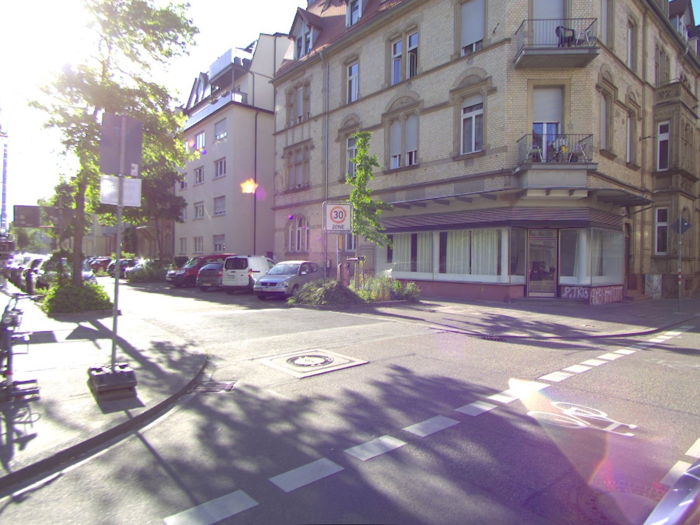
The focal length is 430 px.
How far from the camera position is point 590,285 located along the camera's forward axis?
49.4ft

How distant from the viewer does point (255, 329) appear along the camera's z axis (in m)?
8.88

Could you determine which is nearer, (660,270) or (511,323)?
(511,323)

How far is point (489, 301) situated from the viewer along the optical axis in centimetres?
1518

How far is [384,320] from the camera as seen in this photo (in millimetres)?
10314

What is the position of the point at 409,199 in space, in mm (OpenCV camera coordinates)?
(2388, -2423, 17411)

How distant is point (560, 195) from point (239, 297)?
1259 cm

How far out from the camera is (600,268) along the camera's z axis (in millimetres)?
17336

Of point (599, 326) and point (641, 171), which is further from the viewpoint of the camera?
point (641, 171)

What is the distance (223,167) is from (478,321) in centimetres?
2774

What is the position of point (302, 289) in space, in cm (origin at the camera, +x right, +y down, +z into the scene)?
(-155, 85, 1415)

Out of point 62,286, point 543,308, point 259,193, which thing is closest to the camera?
point 62,286

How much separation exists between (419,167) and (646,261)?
10.7 meters

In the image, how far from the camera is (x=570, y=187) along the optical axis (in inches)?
565

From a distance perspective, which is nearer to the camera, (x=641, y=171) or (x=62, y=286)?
(x=62, y=286)

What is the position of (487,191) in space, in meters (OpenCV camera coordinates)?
(4.83, -2.40, 15.24)

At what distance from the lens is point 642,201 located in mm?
16805

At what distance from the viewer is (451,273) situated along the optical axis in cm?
1739

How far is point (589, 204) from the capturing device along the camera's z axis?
15.0 meters

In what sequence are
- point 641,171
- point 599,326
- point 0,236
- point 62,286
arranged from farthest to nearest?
point 0,236 > point 641,171 > point 62,286 > point 599,326

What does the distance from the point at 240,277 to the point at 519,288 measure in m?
11.5

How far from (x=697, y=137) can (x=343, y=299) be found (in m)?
19.5

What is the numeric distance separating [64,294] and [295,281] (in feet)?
26.0
